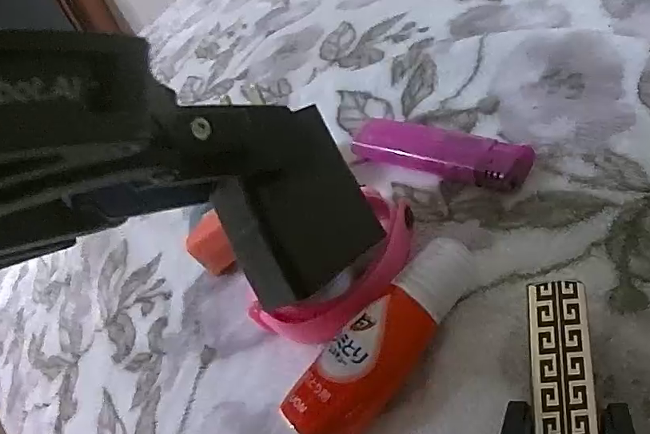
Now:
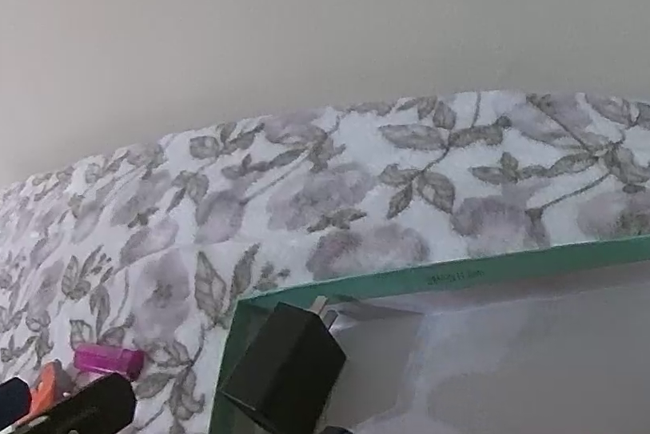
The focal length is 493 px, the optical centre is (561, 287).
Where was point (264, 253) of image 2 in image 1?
out of view
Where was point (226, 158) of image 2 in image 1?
out of view
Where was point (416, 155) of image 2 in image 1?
out of view
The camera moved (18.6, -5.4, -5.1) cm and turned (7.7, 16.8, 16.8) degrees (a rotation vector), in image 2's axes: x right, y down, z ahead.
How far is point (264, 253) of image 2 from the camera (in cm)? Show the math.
In image 1: out of view, so can't triangulate
Depth by eye ≈ 25.7 cm
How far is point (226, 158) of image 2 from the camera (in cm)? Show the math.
In image 1: out of view, so can't triangulate
Depth by eye ≈ 32.4 cm
